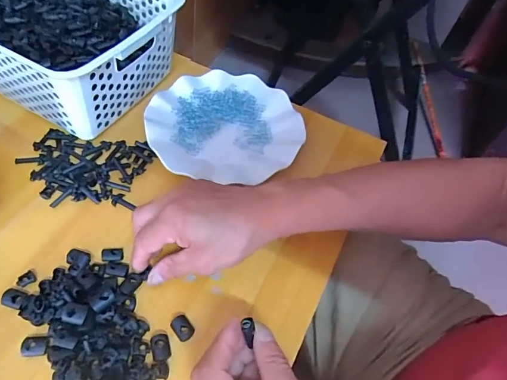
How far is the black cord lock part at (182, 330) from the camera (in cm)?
33.7
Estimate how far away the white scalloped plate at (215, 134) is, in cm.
48.3
